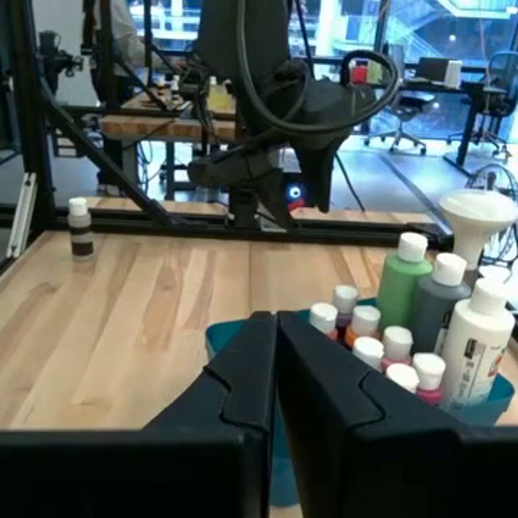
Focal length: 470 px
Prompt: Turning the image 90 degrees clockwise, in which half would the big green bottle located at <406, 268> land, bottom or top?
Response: Bottom

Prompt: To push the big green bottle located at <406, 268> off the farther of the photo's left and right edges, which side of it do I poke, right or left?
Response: Right

